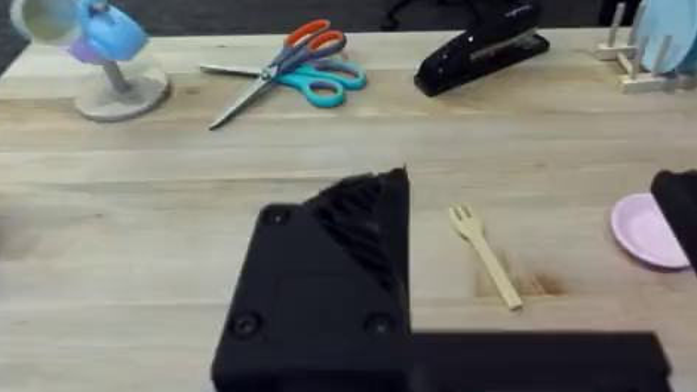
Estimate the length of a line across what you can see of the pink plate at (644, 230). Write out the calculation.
Physical size ≈ 7.1 cm
Edges: (623, 197), (661, 268)
Size in pixels = √((661 − 623)² + (268 − 197)²) = 81 px
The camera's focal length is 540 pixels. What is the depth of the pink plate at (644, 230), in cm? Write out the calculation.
Depth = focal length × physical size / size in pixels = 540 × 7.1 / 81 = 47.3 cm
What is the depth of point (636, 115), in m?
0.592
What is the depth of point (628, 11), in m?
1.634
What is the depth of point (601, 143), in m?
0.560
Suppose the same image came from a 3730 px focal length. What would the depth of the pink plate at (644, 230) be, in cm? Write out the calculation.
Depth = focal length × physical size / size in pixels = 3730 × 7.1 / 81 = 327.0 cm
